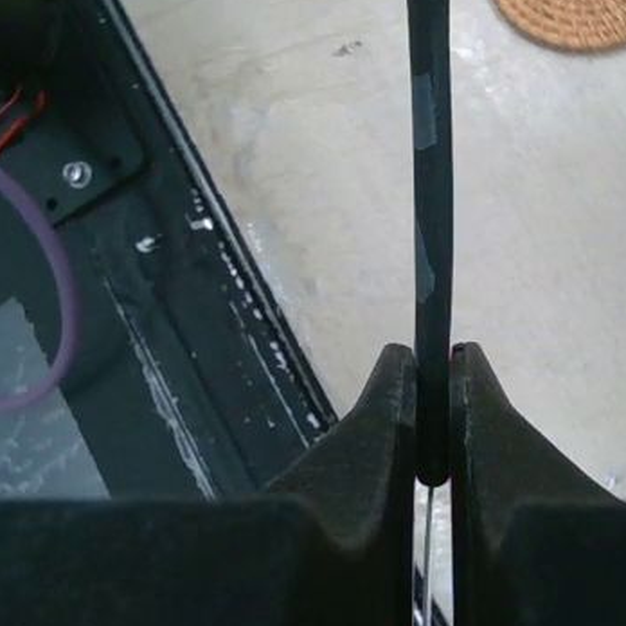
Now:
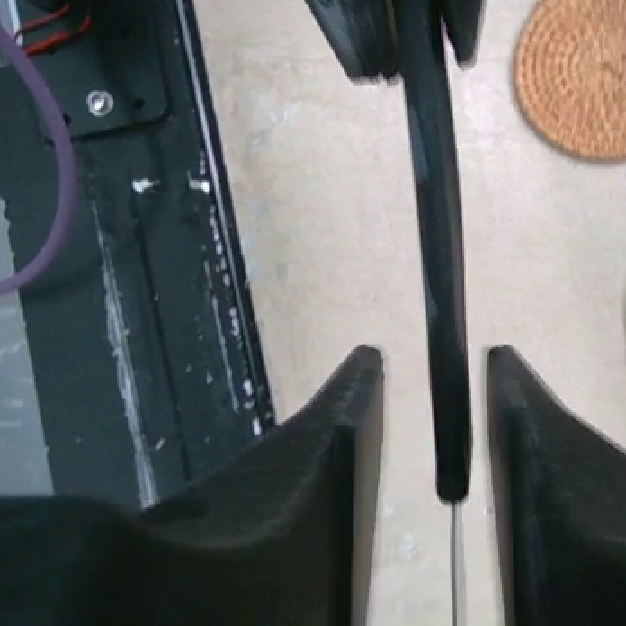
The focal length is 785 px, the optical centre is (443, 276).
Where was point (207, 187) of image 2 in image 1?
[210, 223]
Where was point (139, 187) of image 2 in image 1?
[143, 247]
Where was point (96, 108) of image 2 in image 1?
[75, 181]
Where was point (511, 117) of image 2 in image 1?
[502, 35]
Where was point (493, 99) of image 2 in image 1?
[475, 23]
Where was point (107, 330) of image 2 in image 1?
[154, 403]
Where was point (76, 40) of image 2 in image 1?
[40, 120]
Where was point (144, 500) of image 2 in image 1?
hidden
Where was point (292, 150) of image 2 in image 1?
[282, 155]
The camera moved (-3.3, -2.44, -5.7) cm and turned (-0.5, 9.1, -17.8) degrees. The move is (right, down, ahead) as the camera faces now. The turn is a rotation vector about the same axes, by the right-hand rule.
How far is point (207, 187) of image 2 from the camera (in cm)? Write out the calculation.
Same point in image 1: (210, 223)
Lens distortion: small
Without the rotation = (210, 223) rotated by (0.5, -9.1, 17.8) degrees = (99, 120)
Disparity in x = 99 - 207 = -108 px
Pixels from centre = 99 - 443 = -344 px
Depth = (focal length · move right - pixels from centre · move ahead) / disparity = (785 · (-3.3) - (-344) · (-5.7)) / (-108) = (-2590.5 - 1960.8) / (-108) = -4551.3 / (-108) = 42.1 cm
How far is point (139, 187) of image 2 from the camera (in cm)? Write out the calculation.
Same point in image 1: (143, 247)
Lens distortion: small
Without the rotation = (143, 247) rotated by (0.5, -9.1, 17.8) degrees = (18, 120)
Disparity in x = 18 - 139 = -121 px
Pixels from centre = 18 - 443 = -425 px
Depth = (focal length · move right - pixels from centre · move ahead) / disparity = (785 · (-3.3) - (-425) · (-5.7)) / (-121) = (-2590.5 - 2422.5) / (-121) = -5013 / (-121) = 41.4 cm
